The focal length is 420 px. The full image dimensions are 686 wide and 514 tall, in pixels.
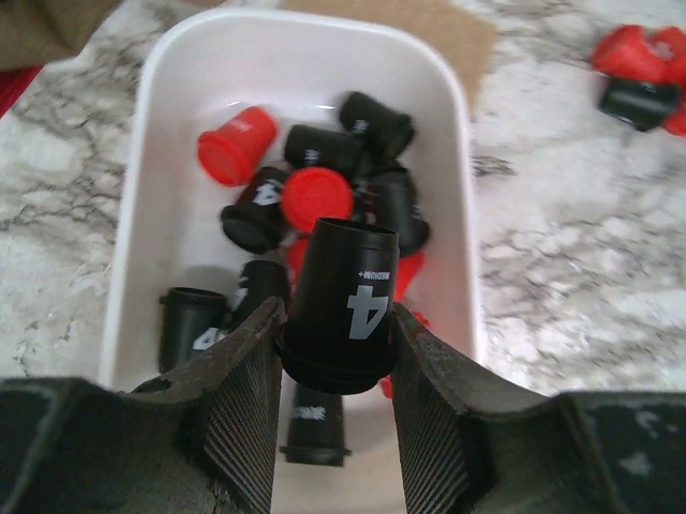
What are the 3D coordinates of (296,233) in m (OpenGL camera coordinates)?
(-0.026, 0.014, -0.238)

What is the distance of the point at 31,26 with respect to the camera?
0.24 meters

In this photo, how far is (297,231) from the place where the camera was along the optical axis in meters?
0.24

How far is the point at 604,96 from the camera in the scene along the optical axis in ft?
1.02

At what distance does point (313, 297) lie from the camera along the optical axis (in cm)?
11.2

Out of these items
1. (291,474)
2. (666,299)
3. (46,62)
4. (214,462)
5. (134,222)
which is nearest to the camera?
(214,462)

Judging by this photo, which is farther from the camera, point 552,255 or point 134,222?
point 552,255

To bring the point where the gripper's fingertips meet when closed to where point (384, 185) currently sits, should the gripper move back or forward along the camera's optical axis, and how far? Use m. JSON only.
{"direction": "forward", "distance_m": 0.060}

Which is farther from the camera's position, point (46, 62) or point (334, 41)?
point (46, 62)

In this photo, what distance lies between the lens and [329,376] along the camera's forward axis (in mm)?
109

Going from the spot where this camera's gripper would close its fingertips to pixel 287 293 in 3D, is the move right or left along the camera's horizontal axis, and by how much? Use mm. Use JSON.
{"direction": "left", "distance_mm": 23}

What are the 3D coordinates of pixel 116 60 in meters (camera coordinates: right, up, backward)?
(-0.144, 0.126, -0.264)

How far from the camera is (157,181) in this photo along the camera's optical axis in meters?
0.21

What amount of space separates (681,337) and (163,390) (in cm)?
33.9

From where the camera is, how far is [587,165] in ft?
1.00

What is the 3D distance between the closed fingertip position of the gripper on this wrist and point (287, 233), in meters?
0.10

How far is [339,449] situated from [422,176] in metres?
0.16

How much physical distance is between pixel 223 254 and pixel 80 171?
97 millimetres

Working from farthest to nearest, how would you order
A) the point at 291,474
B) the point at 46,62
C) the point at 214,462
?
the point at 46,62, the point at 291,474, the point at 214,462

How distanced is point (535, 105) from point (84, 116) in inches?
12.09

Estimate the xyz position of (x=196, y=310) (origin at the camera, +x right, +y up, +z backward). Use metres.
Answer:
(-0.071, -0.025, -0.205)

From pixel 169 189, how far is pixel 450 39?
0.22 m

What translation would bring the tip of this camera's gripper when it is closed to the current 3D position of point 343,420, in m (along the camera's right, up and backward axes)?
(0.007, -0.065, -0.064)

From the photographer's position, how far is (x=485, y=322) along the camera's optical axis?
0.865 ft

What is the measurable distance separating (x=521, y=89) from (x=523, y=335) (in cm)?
18.2

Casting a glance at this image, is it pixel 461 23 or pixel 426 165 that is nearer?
pixel 426 165

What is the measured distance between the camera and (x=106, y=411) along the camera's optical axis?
4.0cm
